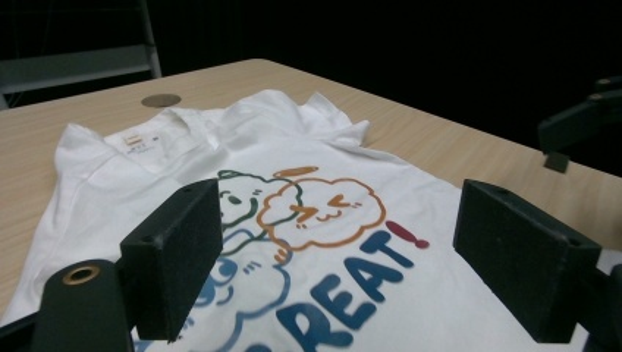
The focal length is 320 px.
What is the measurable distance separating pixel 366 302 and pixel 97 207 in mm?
200

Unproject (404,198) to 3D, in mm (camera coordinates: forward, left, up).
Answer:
(279, -84, -21)

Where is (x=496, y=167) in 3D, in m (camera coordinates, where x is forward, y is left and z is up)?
(0.336, -0.200, 0.008)

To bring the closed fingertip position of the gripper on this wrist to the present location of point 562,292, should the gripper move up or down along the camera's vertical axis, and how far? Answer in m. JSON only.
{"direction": "down", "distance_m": 0.018}

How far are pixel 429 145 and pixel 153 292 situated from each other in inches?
13.83

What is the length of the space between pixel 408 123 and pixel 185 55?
2093 mm

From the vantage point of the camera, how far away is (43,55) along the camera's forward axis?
5.043 feet

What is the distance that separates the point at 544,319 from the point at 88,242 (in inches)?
9.49

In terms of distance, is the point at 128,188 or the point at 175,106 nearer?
the point at 128,188

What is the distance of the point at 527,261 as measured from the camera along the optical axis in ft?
0.241

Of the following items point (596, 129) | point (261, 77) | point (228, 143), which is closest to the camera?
point (596, 129)

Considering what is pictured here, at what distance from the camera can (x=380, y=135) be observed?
14.97 inches

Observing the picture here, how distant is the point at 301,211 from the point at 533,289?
0.191m

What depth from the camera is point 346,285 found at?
20.0 centimetres

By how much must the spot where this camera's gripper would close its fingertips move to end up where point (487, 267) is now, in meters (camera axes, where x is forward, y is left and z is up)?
(-0.026, -0.038, -0.019)

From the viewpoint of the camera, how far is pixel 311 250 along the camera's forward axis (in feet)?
0.729

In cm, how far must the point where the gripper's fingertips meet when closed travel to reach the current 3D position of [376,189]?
18.1

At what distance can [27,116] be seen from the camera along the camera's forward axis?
0.358 m

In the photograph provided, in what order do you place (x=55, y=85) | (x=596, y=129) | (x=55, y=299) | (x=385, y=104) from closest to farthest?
(x=55, y=299)
(x=596, y=129)
(x=385, y=104)
(x=55, y=85)

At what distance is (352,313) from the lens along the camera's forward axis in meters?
0.185

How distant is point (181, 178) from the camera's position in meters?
0.266

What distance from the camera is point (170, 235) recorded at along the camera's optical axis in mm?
68

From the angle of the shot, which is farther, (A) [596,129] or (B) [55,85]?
(B) [55,85]

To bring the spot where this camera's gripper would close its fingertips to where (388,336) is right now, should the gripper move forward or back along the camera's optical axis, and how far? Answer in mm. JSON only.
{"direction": "forward", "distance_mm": 62}

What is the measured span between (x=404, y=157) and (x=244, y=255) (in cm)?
20.7

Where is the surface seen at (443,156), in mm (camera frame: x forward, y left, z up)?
(350, -149, 21)

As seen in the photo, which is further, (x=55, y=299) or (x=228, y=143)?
(x=228, y=143)
